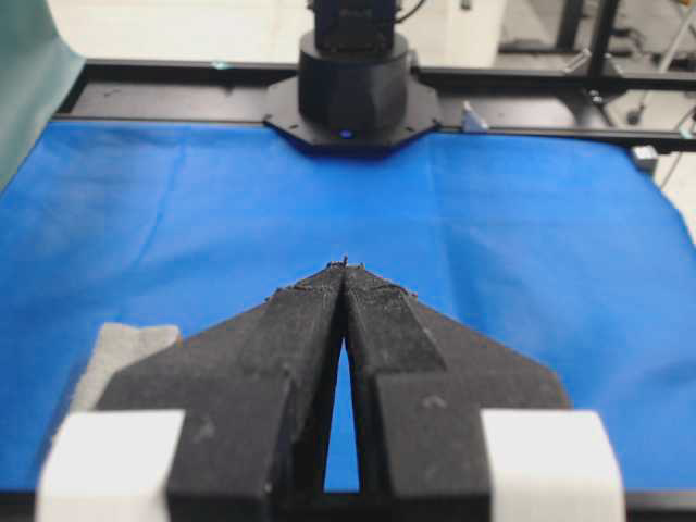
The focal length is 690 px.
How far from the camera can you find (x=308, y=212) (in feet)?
2.235

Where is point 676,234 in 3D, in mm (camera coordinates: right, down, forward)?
(320, -18, 647)

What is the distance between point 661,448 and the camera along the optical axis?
89mm

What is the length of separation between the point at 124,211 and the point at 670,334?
50.0 centimetres

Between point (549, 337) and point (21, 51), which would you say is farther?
point (21, 51)

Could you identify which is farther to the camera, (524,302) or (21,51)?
(21,51)

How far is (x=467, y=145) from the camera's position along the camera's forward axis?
2.618 feet

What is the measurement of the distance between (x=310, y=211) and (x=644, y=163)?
37.7 centimetres

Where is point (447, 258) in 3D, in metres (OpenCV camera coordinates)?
(0.100, 0.004, 0.618)

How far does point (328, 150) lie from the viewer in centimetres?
78.2

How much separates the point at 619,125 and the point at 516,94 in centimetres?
14.3

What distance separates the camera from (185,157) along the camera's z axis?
776 millimetres

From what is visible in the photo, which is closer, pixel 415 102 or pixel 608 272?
pixel 608 272

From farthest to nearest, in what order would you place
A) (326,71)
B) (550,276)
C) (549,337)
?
(326,71) → (550,276) → (549,337)

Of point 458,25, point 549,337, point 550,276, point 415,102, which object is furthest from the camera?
point 458,25

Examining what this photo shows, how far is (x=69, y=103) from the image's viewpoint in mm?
875

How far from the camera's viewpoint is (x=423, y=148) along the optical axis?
789 millimetres

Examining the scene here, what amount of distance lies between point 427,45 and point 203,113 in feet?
4.751

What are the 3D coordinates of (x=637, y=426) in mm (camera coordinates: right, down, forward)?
(39, 22, 89)

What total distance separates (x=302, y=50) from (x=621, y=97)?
438 mm

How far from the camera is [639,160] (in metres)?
0.765

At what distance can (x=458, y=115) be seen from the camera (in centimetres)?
85.7
